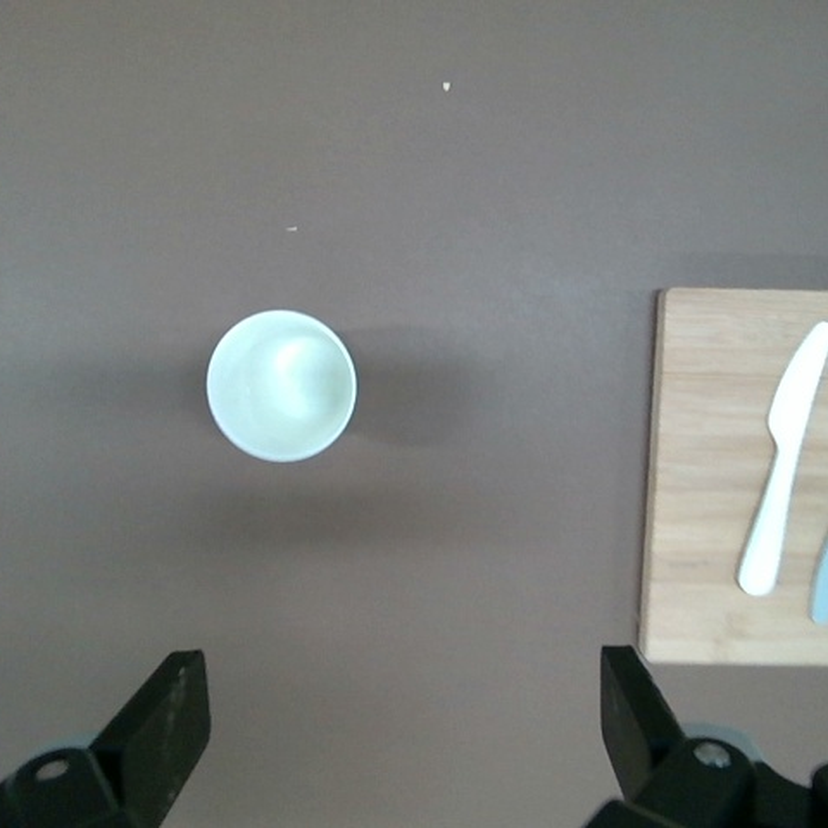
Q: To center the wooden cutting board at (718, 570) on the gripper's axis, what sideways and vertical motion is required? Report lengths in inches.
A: 7.3 right / 2.6 down
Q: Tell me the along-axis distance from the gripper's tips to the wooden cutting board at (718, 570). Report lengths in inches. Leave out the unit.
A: 9.8
